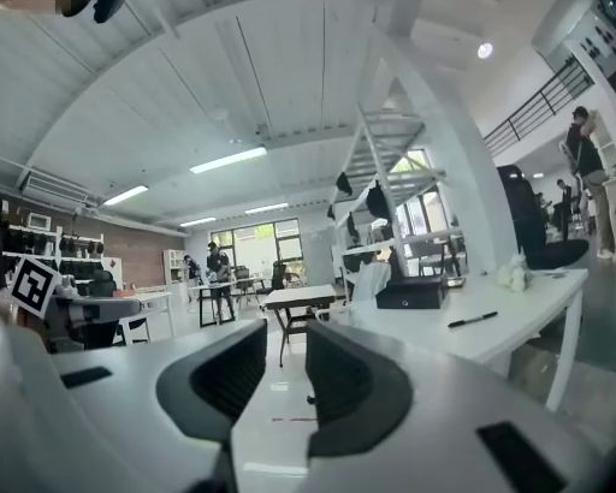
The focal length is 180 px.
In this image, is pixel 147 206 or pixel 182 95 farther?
pixel 147 206

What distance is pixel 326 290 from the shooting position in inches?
71.76

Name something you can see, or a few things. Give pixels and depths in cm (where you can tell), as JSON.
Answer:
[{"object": "pen", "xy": [480, 318]}, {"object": "box", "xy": [421, 293], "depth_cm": 58.4}, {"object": "desk", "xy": [523, 306]}]

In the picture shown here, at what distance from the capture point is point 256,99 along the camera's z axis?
166.5 cm

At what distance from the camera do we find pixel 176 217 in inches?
161.48

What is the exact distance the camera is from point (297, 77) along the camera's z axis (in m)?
1.490

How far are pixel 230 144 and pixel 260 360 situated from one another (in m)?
3.007

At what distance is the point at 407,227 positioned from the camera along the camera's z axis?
583.7 centimetres

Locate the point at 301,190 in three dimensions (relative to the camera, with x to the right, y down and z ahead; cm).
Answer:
(-14.7, -136.5, 426.6)

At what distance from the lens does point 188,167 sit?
242.7 centimetres

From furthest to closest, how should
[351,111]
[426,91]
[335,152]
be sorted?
[335,152], [351,111], [426,91]

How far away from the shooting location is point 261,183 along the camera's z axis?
385.6cm

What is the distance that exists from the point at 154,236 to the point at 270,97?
5043mm

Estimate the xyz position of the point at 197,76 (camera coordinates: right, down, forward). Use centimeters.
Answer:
(-105.1, -168.8, 113.3)

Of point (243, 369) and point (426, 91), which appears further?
point (426, 91)

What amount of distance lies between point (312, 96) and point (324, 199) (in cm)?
304.7

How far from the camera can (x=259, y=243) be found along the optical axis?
4.686m

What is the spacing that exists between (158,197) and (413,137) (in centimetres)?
481.7
